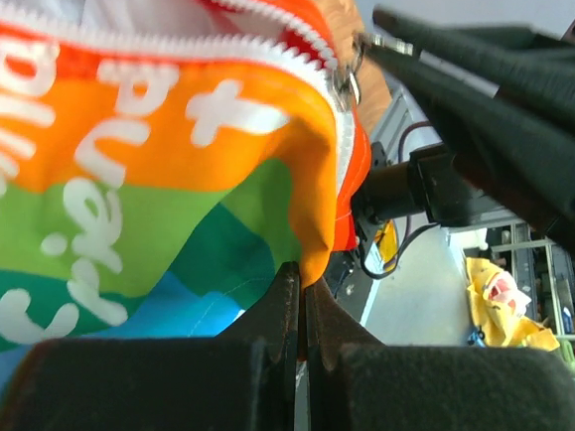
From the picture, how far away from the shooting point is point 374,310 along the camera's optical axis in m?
0.439

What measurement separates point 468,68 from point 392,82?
24.18 inches

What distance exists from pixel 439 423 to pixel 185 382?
2.1 cm

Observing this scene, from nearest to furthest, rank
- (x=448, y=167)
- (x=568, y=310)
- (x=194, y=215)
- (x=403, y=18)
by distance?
(x=403, y=18), (x=194, y=215), (x=448, y=167), (x=568, y=310)

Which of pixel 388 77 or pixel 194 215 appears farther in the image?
pixel 388 77

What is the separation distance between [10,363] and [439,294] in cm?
62.5

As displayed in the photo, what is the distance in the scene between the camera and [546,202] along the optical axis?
131 mm

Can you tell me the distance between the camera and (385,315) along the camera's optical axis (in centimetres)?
46.0

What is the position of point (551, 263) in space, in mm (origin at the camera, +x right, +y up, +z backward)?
(3053, -555, -4298)

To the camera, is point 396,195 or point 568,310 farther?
point 568,310

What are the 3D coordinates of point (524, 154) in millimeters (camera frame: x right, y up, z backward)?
(67, 17, -106)

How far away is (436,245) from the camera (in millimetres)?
691

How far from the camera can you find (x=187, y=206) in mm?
122

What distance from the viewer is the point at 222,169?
4.57 inches

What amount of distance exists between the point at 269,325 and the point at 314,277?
4.0 cm

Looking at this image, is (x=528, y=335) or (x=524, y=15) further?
(x=528, y=335)

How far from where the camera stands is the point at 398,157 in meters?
0.609

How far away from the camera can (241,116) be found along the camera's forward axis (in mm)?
112

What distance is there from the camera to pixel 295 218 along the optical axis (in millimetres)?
126

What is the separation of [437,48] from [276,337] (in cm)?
8.5

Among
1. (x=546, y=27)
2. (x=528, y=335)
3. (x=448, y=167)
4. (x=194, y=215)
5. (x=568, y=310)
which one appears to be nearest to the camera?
(x=194, y=215)

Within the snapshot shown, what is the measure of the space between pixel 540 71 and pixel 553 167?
2.6 cm

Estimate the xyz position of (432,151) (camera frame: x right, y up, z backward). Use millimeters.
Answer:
(147, 65, -388)
